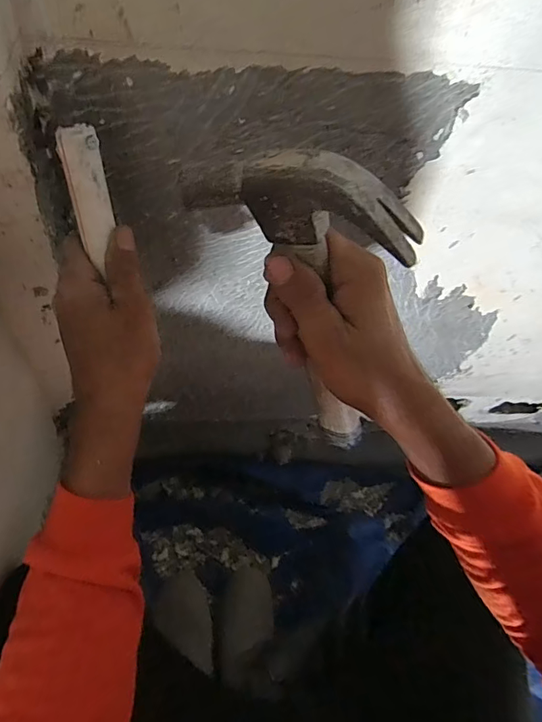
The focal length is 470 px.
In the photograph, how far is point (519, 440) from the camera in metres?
1.233

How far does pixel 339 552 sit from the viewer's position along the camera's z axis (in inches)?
37.82

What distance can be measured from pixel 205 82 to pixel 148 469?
0.850 metres

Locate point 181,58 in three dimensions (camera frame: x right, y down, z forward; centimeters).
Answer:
(-6.2, -20.6, 29.1)

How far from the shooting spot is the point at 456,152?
1.285 ft

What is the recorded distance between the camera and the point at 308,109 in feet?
1.116

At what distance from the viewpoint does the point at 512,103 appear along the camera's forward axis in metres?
0.358

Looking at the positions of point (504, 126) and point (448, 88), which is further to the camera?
point (504, 126)

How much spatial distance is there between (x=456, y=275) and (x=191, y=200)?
0.376m

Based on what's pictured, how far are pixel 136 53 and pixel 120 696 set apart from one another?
412mm

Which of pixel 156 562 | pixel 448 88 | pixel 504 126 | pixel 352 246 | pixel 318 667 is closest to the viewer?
pixel 352 246

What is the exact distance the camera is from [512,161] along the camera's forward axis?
16.13 inches

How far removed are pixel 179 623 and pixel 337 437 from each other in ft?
2.312

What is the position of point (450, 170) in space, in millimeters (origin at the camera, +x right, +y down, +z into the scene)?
(152, -167, 409)

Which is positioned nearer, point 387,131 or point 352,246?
point 352,246

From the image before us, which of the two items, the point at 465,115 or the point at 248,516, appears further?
the point at 248,516

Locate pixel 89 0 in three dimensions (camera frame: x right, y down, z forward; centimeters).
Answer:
(-11.2, -22.1, 25.2)

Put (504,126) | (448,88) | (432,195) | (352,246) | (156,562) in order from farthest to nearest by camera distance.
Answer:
1. (156,562)
2. (432,195)
3. (504,126)
4. (448,88)
5. (352,246)

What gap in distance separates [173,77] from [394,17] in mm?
150

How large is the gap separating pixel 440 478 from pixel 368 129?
262 millimetres

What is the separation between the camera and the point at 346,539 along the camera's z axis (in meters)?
0.968

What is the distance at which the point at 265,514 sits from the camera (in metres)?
1.036

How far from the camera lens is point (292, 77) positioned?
0.315 m
